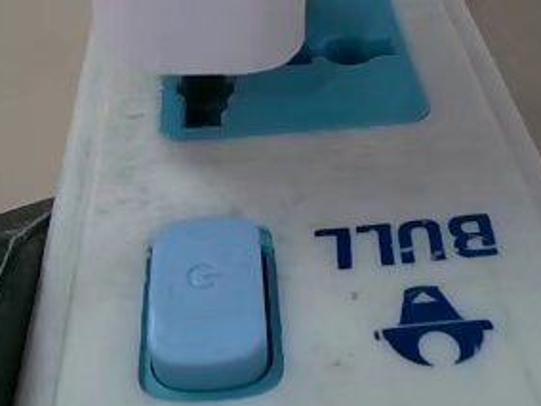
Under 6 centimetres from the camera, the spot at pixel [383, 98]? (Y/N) N.
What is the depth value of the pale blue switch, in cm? 7.0 centimetres.
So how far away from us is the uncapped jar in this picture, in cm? Not found.
